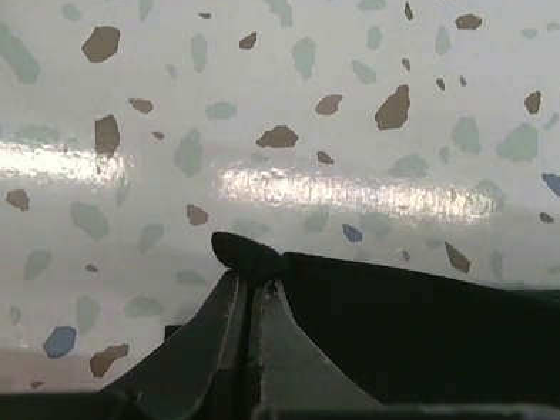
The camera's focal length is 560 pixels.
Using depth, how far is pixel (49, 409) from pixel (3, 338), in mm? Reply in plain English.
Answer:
The straight-line distance between pixel (49, 409) and pixel (3, 338) is 239 mm.
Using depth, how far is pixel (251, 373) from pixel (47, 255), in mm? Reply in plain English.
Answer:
The straight-line distance between pixel (251, 373) and pixel (47, 255) is 190 mm.
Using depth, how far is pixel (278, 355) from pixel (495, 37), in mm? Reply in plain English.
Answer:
The straight-line distance between pixel (278, 355) and pixel (495, 37) is 240 mm.
